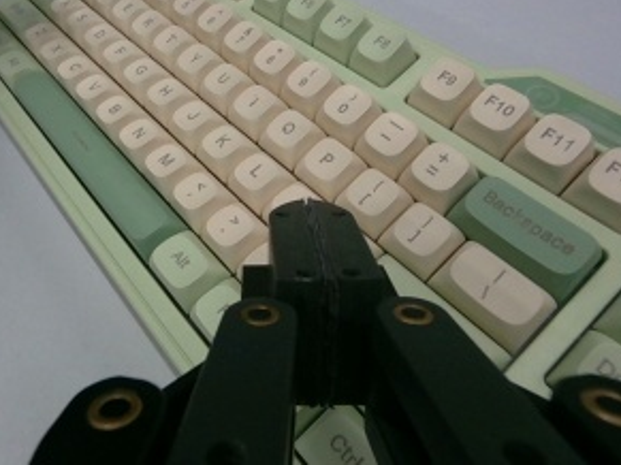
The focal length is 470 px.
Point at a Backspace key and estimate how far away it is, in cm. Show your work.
Position in the image: (523, 233)
Endpoints: (507, 261), (546, 208)
Apparent size = √((546 - 507)² + (261 - 208)²) = 66 px
Physical size ≈ 1.8 cm
Depth = focal length · physical size / apparent size = 470 · 1.8 / 66 = 12.8 cm
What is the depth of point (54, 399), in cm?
15.6
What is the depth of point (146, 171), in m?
0.165
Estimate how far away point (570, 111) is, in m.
0.143
